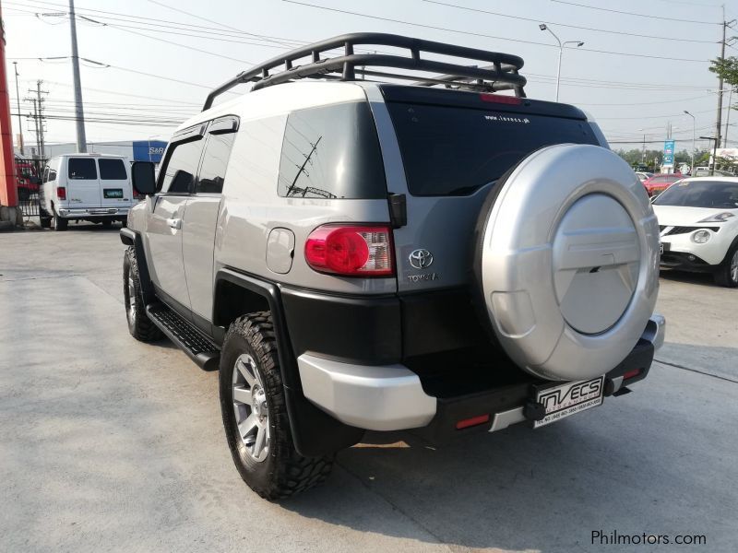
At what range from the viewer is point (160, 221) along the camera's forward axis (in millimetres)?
4242

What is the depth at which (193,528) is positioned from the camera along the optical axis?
250cm

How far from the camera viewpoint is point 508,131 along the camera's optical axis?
9.12ft

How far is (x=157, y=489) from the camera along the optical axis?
110 inches

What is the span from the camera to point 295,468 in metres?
2.54

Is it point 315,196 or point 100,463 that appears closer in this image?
point 315,196

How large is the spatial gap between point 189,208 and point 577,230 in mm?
2351

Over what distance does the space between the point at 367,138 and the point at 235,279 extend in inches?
38.0

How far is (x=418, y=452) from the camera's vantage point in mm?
3168

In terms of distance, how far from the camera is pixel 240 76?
389 cm

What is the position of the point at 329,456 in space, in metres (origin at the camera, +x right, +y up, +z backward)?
(-0.18, -0.81, -2.61)

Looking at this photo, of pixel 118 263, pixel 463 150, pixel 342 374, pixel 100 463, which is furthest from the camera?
pixel 118 263

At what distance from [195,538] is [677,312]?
5.88 metres

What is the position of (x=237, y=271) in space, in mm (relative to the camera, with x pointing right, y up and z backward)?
(-642, 25, -2840)

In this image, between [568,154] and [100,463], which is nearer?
[568,154]

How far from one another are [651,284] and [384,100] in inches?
55.4

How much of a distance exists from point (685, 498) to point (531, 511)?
2.56 feet

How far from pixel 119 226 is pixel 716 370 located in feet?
58.2

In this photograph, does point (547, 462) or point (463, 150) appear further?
point (547, 462)

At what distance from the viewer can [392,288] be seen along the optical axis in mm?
2225

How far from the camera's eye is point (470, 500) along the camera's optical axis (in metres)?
2.73

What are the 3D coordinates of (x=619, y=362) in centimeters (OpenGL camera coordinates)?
(109, -38, -254)

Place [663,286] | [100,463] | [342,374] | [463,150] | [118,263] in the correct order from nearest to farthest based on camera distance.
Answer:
[342,374]
[463,150]
[100,463]
[663,286]
[118,263]
